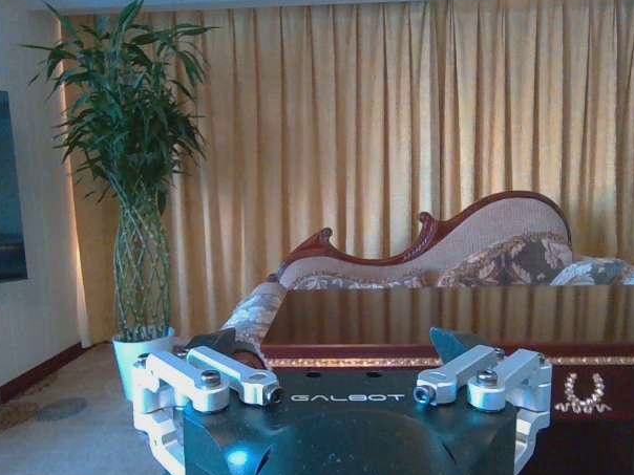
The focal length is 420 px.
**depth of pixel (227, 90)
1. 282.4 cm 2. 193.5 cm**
1

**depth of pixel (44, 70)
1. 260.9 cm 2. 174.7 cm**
1

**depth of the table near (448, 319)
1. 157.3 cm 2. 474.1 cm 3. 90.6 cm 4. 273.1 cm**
3

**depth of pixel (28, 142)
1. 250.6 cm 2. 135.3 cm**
1

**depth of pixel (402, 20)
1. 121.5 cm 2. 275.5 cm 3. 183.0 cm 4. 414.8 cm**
2

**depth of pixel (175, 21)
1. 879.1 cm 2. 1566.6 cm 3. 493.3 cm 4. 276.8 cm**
4

